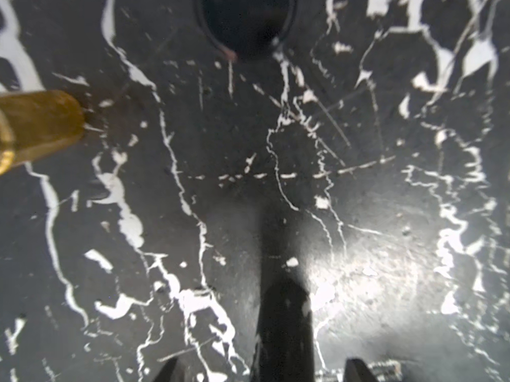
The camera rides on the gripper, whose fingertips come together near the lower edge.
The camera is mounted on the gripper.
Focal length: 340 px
Input: What depth would a depth sensor at the camera report for the black lipstick cap near (x=283, y=379)?
A: 3.6 in B: 2.5 in
Output: A
